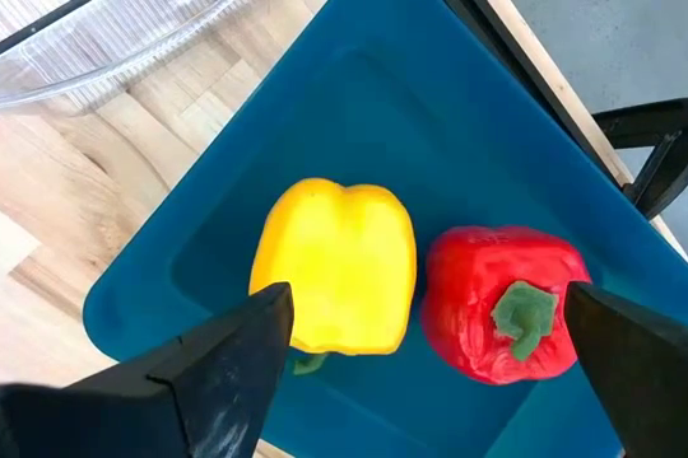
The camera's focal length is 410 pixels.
**To centre the red pepper at pixel x=501, y=271 in the photo, should the camera be panned left or right?**
Right.

**In 'from the camera, the yellow pepper at pixel x=336, y=243 is on the ___ of the red pepper at pixel x=501, y=271', which option is incorrect, left or right?**
Right.

